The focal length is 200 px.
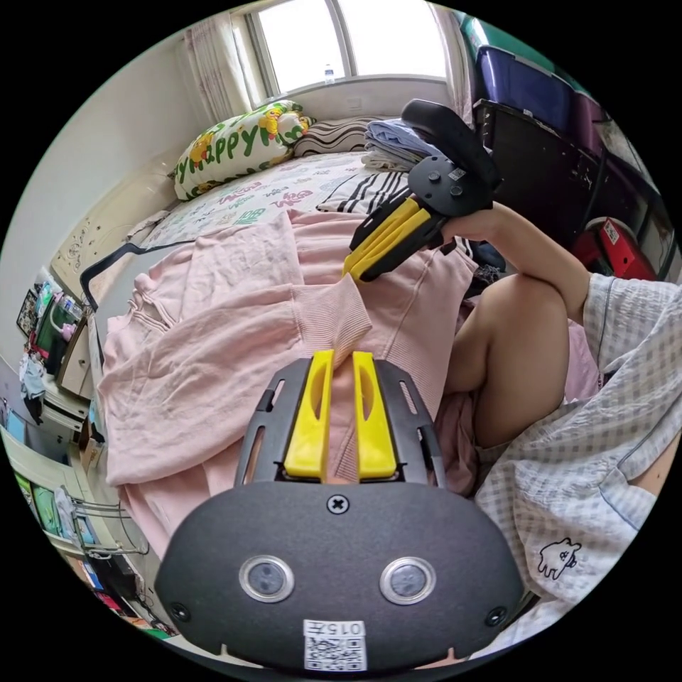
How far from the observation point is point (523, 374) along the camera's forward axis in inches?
9.68

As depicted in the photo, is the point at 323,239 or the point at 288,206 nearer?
the point at 323,239

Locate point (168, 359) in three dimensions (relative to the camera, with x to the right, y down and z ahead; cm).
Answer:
(-29.4, 2.2, 25.2)

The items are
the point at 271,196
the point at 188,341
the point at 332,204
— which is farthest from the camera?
the point at 271,196

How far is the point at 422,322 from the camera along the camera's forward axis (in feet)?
0.814

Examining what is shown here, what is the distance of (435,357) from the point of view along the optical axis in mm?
235

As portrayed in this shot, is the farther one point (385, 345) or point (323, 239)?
point (323, 239)

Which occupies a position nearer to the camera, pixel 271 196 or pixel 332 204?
pixel 332 204

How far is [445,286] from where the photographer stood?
0.946 feet

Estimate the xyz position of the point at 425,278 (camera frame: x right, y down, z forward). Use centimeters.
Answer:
(12.1, -10.2, 27.8)

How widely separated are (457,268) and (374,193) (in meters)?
0.314

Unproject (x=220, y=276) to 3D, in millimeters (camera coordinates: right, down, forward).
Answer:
(-257, -144, 350)

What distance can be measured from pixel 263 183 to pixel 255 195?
184 millimetres

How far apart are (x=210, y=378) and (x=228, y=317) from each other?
97 mm

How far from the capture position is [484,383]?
1.241ft

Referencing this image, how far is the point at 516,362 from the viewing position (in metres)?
0.255

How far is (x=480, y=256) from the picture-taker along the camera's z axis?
0.629 metres

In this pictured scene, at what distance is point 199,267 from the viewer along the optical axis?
1.263 feet

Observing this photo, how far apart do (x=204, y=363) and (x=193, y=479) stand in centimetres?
15.8

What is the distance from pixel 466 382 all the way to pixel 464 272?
0.832 feet

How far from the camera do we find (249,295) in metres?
0.280

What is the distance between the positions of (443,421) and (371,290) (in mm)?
442

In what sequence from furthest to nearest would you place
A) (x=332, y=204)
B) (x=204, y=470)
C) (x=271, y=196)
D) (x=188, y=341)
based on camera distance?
(x=271, y=196) → (x=332, y=204) → (x=188, y=341) → (x=204, y=470)
